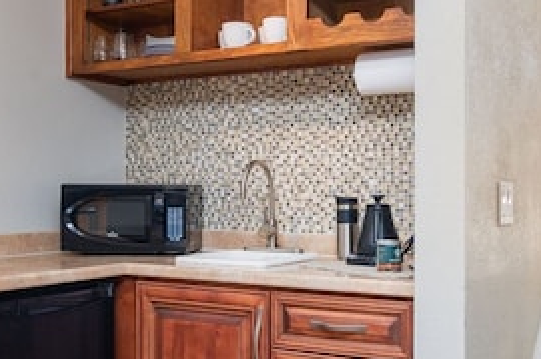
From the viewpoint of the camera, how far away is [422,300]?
62.3 inches

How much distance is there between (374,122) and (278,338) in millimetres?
944

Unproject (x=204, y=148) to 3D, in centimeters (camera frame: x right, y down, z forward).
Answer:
(-28, -14, 301)

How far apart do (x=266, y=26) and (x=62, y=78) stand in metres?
1.03

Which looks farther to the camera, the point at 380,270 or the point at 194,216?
the point at 194,216

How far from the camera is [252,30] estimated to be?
259cm

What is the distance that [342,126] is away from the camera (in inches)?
103

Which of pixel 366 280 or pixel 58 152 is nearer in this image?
pixel 366 280

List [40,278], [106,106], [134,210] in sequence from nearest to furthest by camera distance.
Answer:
[40,278] → [134,210] → [106,106]

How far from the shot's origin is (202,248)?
2.96 meters

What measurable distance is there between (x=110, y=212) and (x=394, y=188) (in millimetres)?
1123

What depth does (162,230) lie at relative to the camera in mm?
2640

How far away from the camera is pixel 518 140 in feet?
5.96

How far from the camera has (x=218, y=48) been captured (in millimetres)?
2644

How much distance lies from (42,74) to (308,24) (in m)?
1.23

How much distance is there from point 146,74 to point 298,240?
3.38 feet

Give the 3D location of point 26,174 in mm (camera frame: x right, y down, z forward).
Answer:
(-976, -20, 2866)

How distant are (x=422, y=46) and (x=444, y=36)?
6 centimetres

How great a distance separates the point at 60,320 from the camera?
2205 millimetres

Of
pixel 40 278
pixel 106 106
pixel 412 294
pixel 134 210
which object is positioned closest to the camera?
pixel 412 294

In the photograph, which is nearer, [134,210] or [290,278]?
[290,278]

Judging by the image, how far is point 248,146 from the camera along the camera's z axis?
9.44ft

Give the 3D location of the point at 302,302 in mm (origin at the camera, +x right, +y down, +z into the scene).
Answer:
(102, 367, 1978)
